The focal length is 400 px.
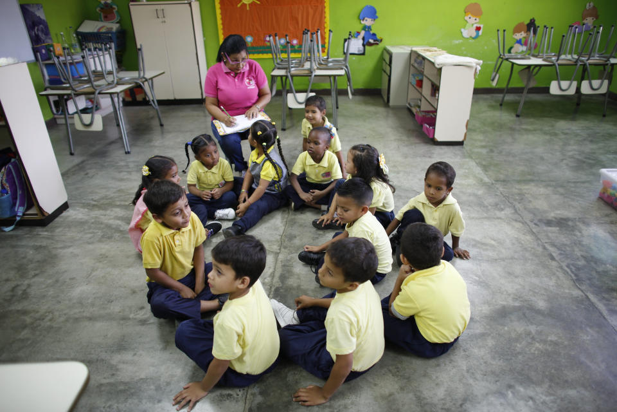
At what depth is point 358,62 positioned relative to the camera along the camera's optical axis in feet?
20.5

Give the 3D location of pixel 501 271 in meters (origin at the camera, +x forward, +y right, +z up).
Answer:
(2.21, 1.07, -0.36)

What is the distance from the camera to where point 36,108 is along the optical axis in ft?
9.00

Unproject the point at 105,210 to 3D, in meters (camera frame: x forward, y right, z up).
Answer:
(3.02, -1.53, -0.03)

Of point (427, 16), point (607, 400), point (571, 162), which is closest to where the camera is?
point (607, 400)

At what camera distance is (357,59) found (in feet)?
20.5

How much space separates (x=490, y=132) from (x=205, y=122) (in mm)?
3452

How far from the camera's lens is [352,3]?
589cm

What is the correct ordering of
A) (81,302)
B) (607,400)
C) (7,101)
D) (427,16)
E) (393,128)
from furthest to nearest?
(427,16)
(393,128)
(7,101)
(81,302)
(607,400)

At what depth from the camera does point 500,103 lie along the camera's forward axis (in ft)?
18.5

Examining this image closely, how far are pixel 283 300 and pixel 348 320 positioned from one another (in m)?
0.75

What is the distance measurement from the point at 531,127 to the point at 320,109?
9.64 feet

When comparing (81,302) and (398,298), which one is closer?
(398,298)

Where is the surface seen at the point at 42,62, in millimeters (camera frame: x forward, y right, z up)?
(4586, -3038, 1642)

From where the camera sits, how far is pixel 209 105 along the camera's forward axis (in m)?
3.46

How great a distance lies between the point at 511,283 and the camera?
6.94 ft

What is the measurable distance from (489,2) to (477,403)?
597cm

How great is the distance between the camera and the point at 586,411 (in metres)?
1.43

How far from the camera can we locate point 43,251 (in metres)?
2.51

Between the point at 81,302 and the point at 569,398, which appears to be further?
the point at 81,302

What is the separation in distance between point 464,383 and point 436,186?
96 centimetres

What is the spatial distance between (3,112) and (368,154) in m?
2.24
